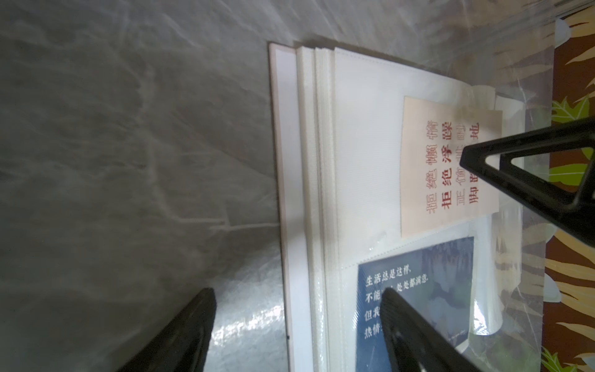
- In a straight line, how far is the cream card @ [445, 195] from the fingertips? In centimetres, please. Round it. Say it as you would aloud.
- fourteen centimetres
